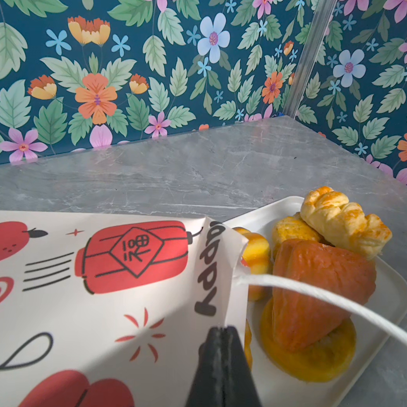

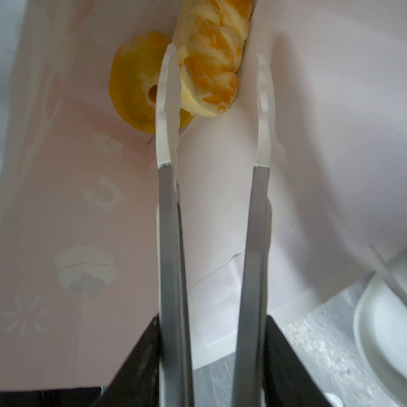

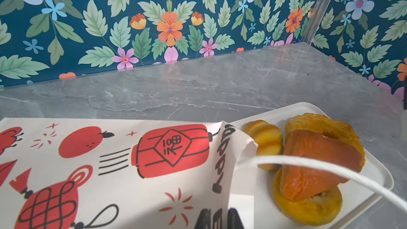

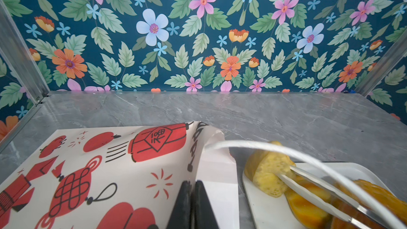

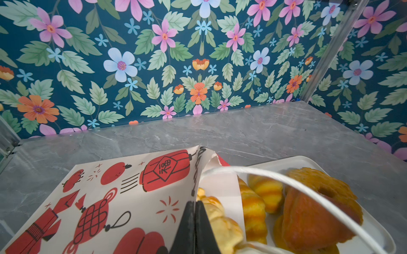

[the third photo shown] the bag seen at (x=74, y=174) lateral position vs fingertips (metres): 0.102 to the left
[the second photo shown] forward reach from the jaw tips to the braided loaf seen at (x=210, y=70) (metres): 0.128
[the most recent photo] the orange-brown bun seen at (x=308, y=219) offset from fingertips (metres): 0.184 to the right, 0.137 down and 0.079 forward
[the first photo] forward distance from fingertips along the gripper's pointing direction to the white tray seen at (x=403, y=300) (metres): 0.184
